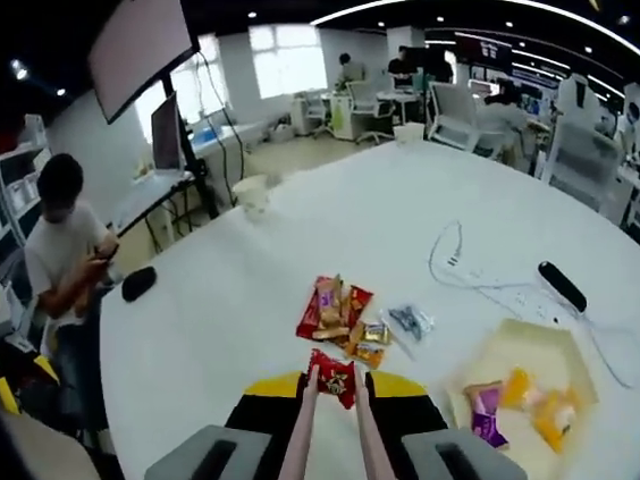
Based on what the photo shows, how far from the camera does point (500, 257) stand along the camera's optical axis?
0.318 metres

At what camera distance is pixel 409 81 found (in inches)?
128.47

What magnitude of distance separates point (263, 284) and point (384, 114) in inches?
132.97

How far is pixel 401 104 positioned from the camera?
113.89 inches

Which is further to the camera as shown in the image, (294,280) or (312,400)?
(294,280)

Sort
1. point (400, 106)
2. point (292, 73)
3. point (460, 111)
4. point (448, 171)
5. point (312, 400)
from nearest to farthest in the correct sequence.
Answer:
point (312, 400), point (448, 171), point (460, 111), point (400, 106), point (292, 73)

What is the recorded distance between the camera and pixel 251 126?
1.941 meters

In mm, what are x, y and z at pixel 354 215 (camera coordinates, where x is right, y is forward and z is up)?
(68, 475, 50)

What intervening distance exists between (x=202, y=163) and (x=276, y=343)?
689 mm

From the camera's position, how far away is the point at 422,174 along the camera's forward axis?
1.947 ft

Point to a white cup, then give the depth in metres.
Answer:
[252,191], 0.476 metres

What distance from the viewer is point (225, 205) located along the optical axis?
2.308 metres

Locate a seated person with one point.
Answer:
(66, 258)

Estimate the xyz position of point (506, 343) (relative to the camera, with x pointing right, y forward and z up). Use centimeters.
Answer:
(21.9, 20.0, -11.8)

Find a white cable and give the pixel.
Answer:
(478, 288)

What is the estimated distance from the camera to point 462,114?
4.616 feet

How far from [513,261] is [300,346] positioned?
1.187 ft

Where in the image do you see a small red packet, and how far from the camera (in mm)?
(335, 376), 123 mm

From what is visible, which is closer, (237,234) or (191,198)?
(237,234)

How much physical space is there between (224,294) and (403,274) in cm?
28.1

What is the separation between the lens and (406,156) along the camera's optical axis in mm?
715

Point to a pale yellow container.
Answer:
(560, 360)
